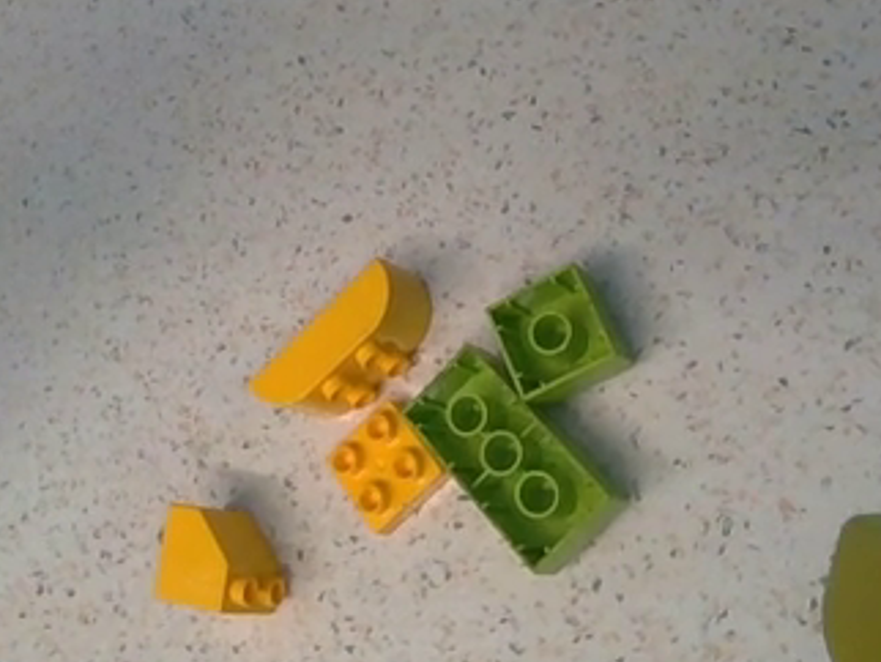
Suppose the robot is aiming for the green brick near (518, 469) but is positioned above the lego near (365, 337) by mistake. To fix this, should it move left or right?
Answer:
right
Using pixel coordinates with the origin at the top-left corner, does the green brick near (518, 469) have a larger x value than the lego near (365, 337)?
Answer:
yes
